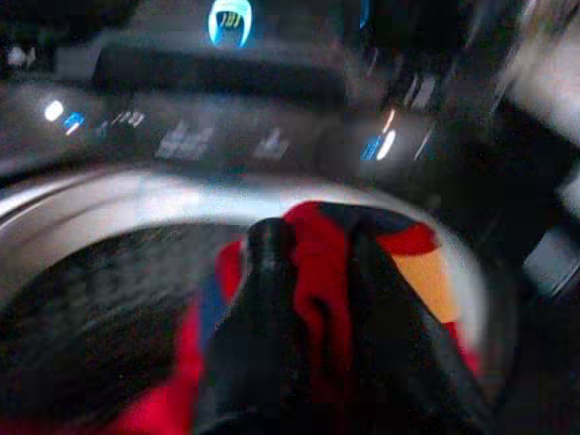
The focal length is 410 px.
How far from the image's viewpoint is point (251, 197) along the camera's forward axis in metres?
0.399

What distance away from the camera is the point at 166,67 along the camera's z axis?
1.129ft

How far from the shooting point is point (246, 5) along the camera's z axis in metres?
0.326

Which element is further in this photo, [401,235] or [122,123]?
[122,123]

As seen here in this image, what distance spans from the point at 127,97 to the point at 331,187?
7.83 inches

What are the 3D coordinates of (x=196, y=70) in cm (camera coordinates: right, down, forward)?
(-8.0, -12.5, 34.5)

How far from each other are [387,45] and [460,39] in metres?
0.054

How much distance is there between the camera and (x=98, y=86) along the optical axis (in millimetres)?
349

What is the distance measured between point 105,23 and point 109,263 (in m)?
0.240

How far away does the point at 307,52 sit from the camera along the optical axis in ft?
1.107

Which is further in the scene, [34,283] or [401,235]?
[34,283]

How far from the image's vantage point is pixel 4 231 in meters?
0.361

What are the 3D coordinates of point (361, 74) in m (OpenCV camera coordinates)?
(0.059, -0.118, 0.338)

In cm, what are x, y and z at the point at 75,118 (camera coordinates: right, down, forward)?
(-19.2, -8.8, 35.8)

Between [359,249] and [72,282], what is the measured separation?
41.6 cm

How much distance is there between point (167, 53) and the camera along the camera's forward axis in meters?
0.340

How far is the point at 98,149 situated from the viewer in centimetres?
37.5

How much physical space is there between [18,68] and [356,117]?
289 mm

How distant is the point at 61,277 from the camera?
1.342ft

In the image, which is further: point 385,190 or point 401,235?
point 385,190
